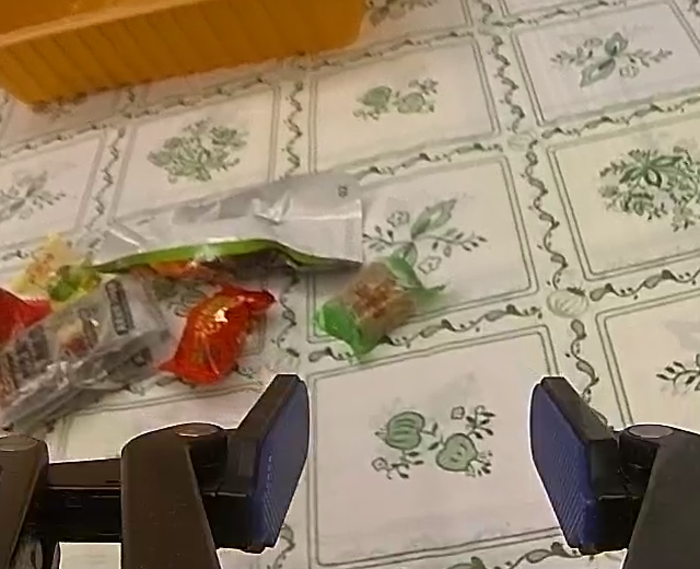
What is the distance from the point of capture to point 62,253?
350 millimetres

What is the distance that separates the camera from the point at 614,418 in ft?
0.787

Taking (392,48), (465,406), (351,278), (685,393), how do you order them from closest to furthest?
(685,393) < (465,406) < (351,278) < (392,48)

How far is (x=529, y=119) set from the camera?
0.335 meters

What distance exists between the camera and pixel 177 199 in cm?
36.5

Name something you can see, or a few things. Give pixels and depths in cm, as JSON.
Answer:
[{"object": "green candy", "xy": [372, 306], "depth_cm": 27.7}]

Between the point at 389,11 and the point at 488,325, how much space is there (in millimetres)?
213

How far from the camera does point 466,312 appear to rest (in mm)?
281

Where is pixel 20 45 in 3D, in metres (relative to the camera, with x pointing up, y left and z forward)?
(0.123, 0.179, 0.400)

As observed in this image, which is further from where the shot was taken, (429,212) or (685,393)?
(429,212)

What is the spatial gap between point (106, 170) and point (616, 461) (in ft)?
1.143

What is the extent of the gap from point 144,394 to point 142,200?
11.0cm

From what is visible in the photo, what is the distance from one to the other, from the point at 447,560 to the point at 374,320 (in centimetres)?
8.7

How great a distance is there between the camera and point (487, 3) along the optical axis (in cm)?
40.1

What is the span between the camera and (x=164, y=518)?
0.078m

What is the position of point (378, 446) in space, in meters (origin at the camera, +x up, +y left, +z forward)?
(-0.052, -0.009, 0.258)

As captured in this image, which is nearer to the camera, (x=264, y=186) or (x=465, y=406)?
(x=465, y=406)

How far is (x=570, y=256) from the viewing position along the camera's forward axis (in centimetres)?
28.3
